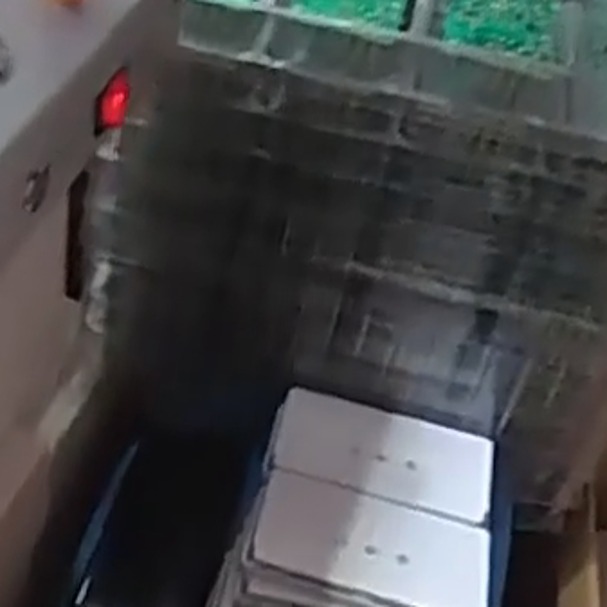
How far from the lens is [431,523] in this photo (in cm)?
71.1

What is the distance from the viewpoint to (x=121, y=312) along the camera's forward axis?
758 millimetres

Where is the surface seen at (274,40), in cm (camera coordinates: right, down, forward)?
(-1.6, -14.8, 63.3)

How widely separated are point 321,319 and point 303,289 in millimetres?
29

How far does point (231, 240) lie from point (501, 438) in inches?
9.07

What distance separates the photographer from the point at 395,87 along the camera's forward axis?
624 millimetres

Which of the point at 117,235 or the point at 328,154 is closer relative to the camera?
the point at 328,154

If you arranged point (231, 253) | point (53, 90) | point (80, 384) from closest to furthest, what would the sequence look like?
point (53, 90), point (231, 253), point (80, 384)

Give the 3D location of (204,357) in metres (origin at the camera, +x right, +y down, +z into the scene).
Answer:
(-0.066, 0.036, 0.755)

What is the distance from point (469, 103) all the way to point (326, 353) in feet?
0.63

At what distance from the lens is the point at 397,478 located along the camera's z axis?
0.73 metres

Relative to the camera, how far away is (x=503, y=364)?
2.404ft

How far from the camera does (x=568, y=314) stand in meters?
0.70

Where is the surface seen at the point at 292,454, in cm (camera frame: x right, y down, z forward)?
(-0.7, 9.5, 72.5)

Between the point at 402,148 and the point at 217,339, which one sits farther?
the point at 217,339

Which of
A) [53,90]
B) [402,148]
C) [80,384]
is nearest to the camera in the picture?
[53,90]

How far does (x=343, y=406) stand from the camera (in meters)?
0.77

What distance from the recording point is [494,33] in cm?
63.3

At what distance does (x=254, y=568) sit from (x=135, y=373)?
170mm

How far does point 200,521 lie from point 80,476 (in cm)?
28.3

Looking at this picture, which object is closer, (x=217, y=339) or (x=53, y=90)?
(x=53, y=90)

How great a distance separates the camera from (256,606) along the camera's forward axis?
2.188 feet

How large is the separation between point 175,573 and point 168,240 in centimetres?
47.8
